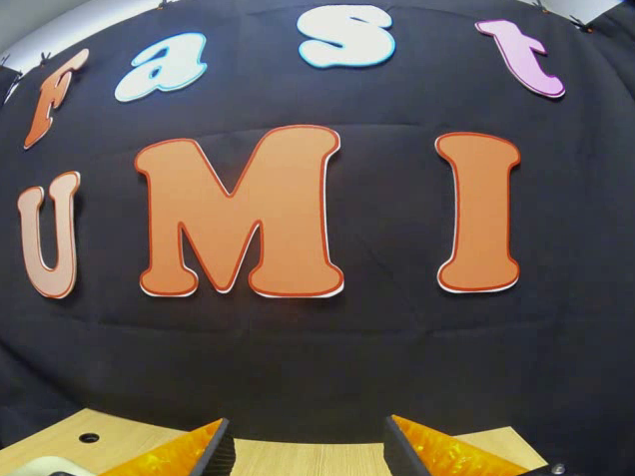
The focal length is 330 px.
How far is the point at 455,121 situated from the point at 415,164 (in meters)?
0.117

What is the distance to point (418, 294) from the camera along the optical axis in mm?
452

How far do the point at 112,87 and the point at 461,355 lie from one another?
90.7cm

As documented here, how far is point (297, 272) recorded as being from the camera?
470mm

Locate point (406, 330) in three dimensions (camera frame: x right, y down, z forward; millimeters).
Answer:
(138, 156, 454)

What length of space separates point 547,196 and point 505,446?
1.651ft

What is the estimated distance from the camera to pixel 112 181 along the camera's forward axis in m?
0.511

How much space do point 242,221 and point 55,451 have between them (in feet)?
2.270

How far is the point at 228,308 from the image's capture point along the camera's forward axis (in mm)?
483

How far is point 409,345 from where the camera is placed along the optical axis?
45.4cm

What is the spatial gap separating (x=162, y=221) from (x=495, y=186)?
1.773 ft

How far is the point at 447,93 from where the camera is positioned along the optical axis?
0.453 metres

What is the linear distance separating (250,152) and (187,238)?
188 mm

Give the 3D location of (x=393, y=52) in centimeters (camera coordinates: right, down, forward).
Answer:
(13.8, -37.9, 46.7)

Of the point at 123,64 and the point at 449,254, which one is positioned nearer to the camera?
the point at 449,254

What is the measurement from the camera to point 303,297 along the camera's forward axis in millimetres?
470

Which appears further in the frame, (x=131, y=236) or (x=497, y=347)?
(x=131, y=236)

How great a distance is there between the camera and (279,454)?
45.6 cm

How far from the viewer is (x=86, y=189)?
519 mm

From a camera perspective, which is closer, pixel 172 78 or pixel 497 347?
pixel 497 347

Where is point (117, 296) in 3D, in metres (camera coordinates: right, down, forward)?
(-0.378, 0.114, 0.510)
